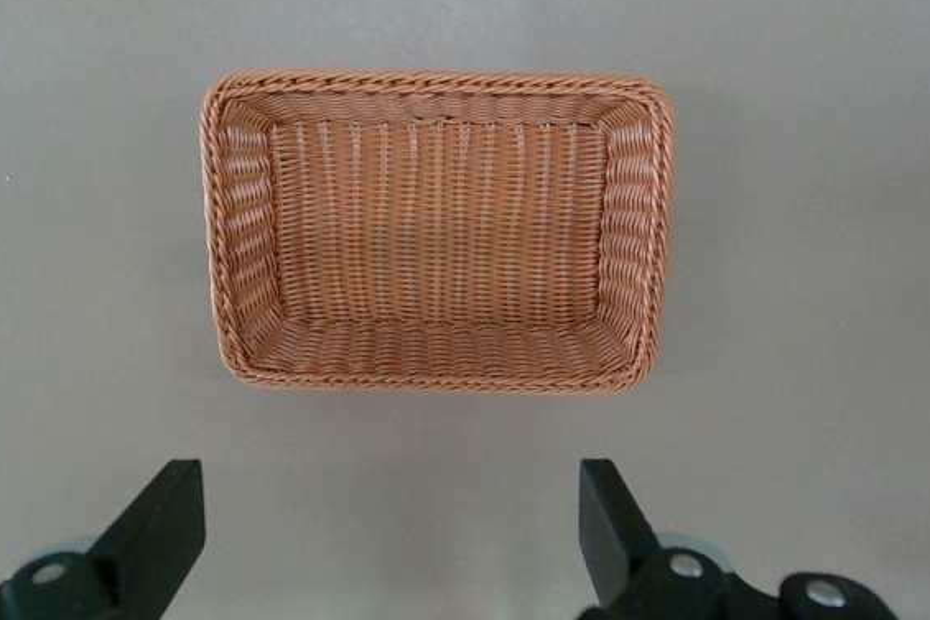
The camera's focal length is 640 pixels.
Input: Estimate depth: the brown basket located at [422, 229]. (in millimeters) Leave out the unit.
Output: 534
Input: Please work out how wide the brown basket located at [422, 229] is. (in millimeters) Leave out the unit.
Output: 240
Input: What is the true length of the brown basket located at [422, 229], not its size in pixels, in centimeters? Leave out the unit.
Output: 34.2
